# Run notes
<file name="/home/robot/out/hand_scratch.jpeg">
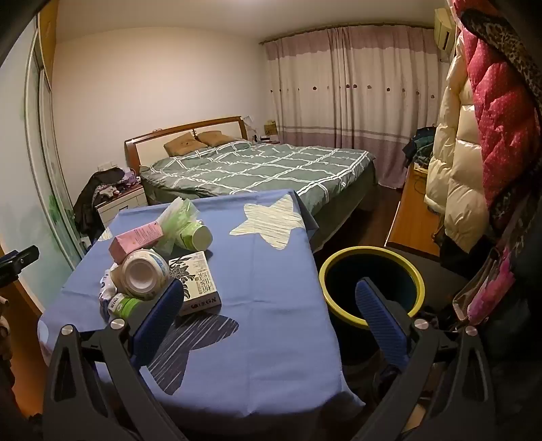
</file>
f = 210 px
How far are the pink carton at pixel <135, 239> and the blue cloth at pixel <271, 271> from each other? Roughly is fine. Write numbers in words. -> twenty-six centimetres
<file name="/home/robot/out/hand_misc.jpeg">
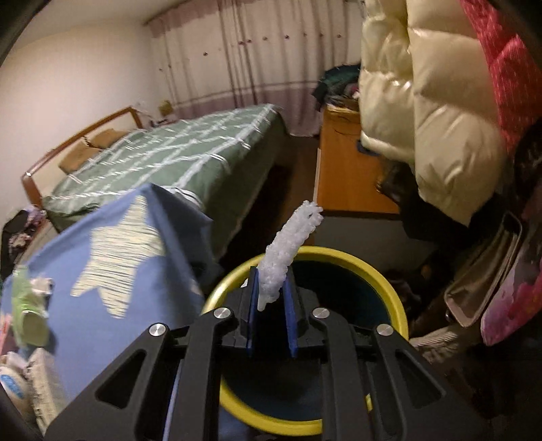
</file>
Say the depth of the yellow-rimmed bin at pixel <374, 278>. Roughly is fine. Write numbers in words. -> twenty-three centimetres
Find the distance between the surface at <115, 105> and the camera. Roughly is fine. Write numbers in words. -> one hundred ninety-six centimetres
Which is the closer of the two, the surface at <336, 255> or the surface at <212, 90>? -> the surface at <336, 255>
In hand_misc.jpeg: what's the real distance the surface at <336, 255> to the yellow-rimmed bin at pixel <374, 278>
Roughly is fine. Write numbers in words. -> six centimetres
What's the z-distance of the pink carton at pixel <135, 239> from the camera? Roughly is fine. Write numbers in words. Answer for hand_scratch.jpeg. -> thirty-three centimetres
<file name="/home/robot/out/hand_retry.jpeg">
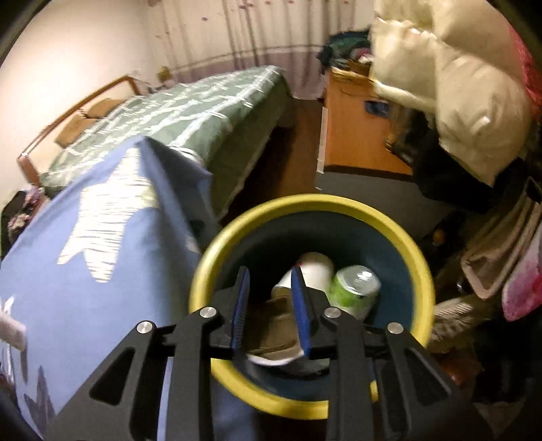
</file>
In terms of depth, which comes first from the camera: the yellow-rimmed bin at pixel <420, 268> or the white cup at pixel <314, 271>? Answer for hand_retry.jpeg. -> the yellow-rimmed bin
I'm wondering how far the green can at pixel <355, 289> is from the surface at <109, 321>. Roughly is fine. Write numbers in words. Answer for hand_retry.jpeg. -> twenty-six centimetres
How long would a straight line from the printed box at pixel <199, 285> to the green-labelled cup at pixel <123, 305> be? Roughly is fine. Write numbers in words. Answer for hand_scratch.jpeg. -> thirteen centimetres
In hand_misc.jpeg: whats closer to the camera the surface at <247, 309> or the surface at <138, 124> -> the surface at <247, 309>
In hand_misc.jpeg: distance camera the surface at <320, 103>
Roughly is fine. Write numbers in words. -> one hundred eighty-four centimetres
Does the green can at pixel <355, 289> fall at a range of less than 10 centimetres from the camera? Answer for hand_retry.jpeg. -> no
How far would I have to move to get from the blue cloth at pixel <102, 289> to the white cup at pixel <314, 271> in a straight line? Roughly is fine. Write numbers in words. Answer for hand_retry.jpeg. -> twenty-five centimetres
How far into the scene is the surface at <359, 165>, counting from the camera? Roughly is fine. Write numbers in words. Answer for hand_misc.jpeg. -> seventy centimetres
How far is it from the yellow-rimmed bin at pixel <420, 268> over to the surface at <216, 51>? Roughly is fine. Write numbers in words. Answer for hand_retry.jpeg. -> three hundred nineteen centimetres
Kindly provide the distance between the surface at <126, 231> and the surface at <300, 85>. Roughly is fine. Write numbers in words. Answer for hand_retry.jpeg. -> two hundred seventy-nine centimetres
